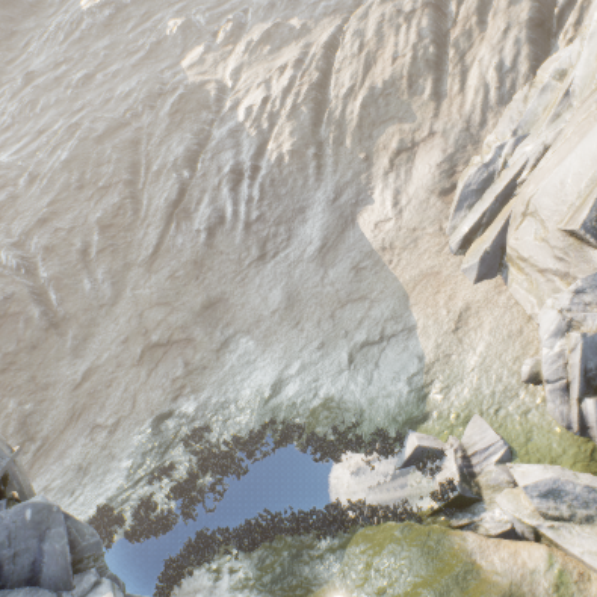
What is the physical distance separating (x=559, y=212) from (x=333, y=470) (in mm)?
12589

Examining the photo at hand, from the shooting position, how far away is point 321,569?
46.5ft

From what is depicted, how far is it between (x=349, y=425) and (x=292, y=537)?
4.53 metres

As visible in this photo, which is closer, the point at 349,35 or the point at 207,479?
the point at 207,479

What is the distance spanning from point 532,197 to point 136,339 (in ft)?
73.7

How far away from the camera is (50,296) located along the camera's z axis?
34.4m

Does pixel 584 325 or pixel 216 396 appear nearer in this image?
pixel 584 325

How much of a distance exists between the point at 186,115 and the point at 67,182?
11.8 m

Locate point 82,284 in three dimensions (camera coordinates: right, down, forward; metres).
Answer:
(-14.59, -1.08, 34.28)

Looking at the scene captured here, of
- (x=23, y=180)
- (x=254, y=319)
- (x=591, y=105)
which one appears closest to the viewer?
(x=591, y=105)

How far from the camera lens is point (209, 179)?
35.8 metres

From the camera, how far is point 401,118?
3006cm

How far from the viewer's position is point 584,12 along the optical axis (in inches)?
947

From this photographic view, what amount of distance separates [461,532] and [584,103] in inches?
645

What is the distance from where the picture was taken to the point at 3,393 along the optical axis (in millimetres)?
29736

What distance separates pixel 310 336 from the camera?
24.0 m

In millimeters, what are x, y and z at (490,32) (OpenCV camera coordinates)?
(12129, -16812, 28559)

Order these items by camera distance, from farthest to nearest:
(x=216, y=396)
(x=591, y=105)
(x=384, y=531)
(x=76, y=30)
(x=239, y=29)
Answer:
(x=76, y=30) > (x=239, y=29) > (x=216, y=396) > (x=591, y=105) > (x=384, y=531)

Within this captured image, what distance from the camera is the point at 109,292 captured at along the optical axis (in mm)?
33322

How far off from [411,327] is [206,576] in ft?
38.6

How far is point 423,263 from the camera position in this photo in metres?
22.9

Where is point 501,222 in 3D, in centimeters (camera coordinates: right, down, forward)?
(902, -339, 2060)

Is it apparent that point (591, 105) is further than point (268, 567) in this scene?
Yes
